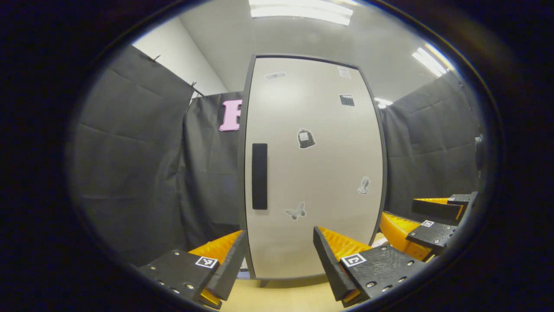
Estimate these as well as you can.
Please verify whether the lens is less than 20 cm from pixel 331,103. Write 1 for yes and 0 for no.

0

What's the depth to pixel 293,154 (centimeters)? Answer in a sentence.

The distance from the camera to pixel 293,154 is 29.1 cm.

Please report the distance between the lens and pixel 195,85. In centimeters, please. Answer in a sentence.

Pixel 195,85 has a depth from the camera of 112.8 cm.

